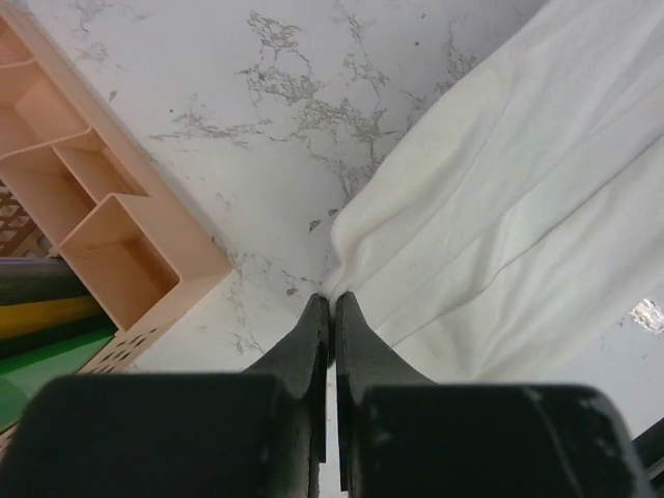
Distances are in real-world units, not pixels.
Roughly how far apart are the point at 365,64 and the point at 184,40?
168 millimetres

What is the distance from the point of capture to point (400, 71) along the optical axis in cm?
33.9

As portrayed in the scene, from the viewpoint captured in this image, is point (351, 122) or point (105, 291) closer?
point (105, 291)

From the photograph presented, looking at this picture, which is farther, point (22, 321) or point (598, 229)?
point (598, 229)

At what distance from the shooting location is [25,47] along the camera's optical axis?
0.373 m

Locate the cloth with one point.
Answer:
(498, 208)

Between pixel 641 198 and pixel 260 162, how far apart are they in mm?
312

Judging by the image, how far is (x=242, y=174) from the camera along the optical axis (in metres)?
0.364

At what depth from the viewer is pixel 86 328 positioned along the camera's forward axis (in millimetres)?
285

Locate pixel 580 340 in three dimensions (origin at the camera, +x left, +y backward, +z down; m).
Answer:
(-0.198, -0.329, 0.074)

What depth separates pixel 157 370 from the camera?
1.272 ft

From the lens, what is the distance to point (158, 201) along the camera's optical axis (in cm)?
33.6

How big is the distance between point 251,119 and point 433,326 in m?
0.240

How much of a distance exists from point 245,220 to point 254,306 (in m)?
0.078

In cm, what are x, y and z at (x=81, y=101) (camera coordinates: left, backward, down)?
(22.4, -35.2, -13.1)

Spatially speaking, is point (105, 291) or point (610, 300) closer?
point (105, 291)

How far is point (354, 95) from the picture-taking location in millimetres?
346

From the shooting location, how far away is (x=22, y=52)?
1.243ft
